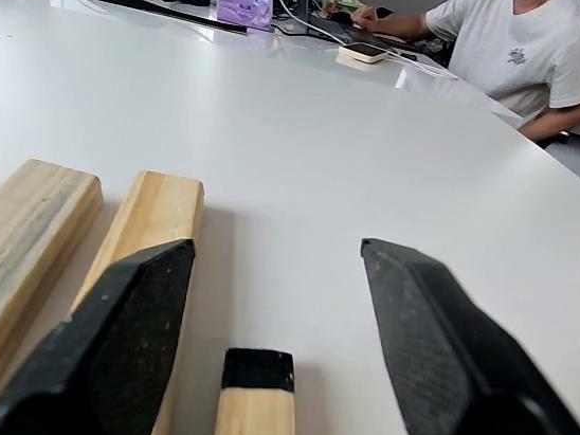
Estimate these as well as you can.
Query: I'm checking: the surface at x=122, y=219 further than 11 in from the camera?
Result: no
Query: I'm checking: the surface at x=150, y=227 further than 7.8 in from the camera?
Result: no
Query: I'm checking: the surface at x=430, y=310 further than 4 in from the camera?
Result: no
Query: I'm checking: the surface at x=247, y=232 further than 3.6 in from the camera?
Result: yes
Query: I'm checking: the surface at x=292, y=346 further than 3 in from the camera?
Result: yes
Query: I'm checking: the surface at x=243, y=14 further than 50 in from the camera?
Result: no
